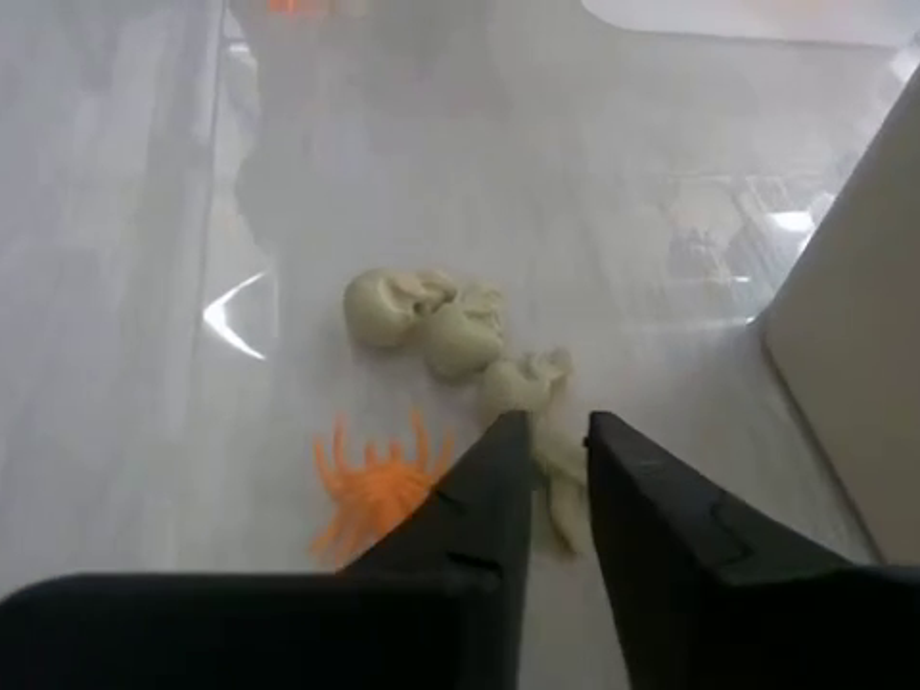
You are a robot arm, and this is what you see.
In end-effector coordinates, the vertical delta from the gripper's pointing axis to the orange spider at (376, 491) is 10 mm down.
The left/right gap between the gripper fingers and the orange spider at (376, 491) measures 36 mm to the left.
Seen from the camera, the orange spider at (376, 491) lies at a depth of 115 mm.
